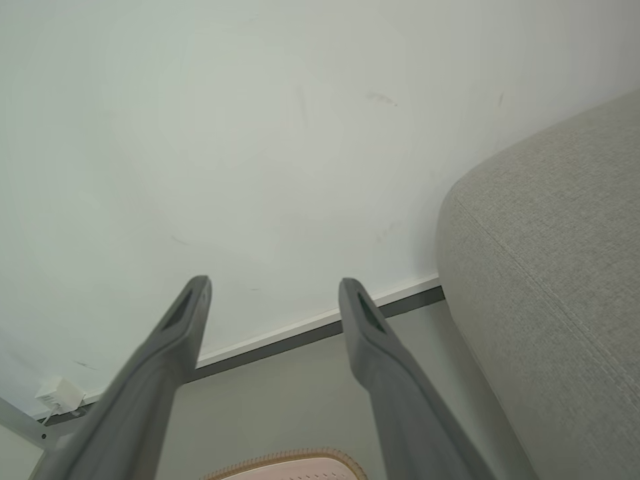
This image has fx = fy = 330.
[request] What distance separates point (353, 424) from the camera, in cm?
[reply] about 56.5 cm
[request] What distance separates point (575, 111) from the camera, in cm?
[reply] about 54.3 cm
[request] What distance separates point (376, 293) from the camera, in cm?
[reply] about 70.6 cm
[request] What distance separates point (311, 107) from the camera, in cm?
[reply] about 51.3 cm
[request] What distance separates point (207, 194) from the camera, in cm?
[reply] about 56.8 cm
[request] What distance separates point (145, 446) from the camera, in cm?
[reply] about 5.9 cm
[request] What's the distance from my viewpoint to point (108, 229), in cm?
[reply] about 58.6 cm
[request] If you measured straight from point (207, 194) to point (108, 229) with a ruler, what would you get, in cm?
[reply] about 21.6 cm
